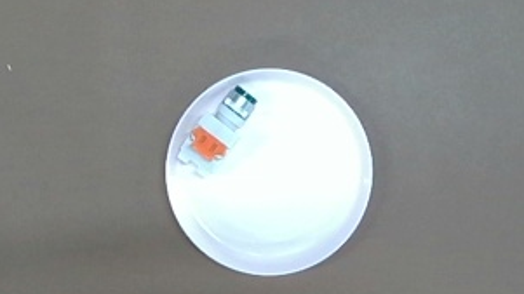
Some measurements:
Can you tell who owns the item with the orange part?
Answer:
No, the photo doesn't show who owns it.
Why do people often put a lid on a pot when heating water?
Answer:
A lid keeps heat in, so the water boils sooner.
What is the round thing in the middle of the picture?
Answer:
It is a white plate or shallow dish.
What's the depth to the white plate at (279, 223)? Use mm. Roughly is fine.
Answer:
I'd say 622 mm.
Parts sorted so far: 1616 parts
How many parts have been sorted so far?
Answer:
So far, 1616 parts have been sorted.
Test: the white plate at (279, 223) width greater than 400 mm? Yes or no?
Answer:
no
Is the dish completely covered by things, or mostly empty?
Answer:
It is mostly empty, with its contents off to one side.
